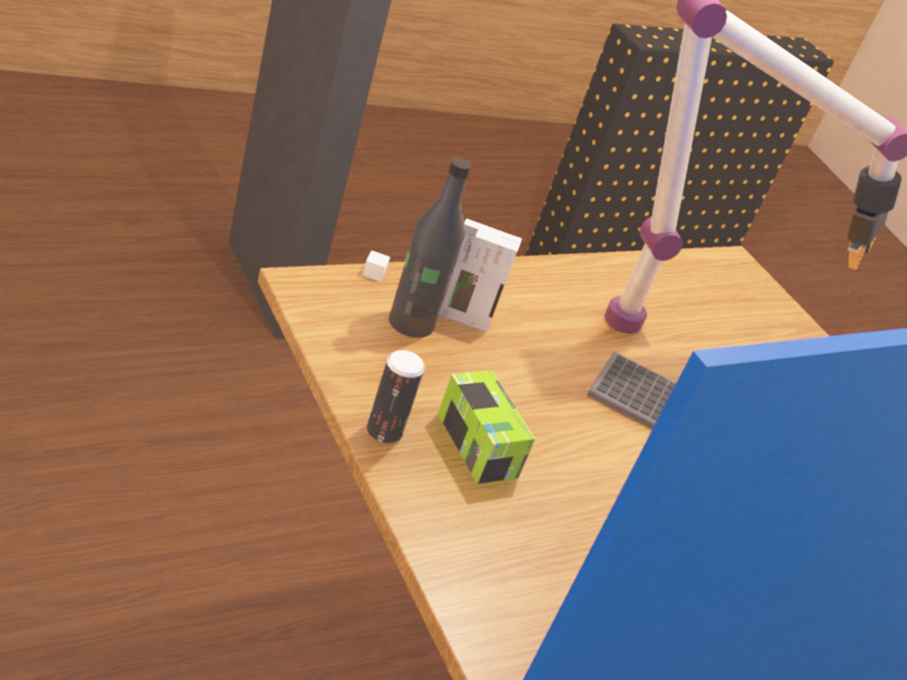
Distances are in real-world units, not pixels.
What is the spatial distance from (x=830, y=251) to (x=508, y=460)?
3.25 meters

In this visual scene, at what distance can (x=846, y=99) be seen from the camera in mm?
1762

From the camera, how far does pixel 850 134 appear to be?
4.96 meters

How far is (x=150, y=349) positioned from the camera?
116.32 inches

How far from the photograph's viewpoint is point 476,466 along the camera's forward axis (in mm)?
1565

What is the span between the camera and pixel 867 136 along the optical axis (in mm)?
1826

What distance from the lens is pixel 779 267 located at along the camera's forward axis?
4.23m

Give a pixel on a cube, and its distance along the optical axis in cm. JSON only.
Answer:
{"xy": [375, 266], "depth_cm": 186.3}

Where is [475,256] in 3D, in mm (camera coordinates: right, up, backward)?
(34, 132, -1774)

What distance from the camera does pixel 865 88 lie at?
4881mm

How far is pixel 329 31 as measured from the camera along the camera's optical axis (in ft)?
8.66

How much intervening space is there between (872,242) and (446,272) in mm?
820

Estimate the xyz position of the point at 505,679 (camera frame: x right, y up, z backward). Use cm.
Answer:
(6.1, -39.9, -132.6)

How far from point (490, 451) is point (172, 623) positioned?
43.66 inches

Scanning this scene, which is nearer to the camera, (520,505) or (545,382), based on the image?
(520,505)

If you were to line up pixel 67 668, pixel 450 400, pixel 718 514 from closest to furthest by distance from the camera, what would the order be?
pixel 718 514, pixel 450 400, pixel 67 668

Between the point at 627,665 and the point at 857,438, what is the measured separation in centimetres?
35.1

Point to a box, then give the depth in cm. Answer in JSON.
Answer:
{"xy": [479, 275], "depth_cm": 179.2}

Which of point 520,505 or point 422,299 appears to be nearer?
point 520,505
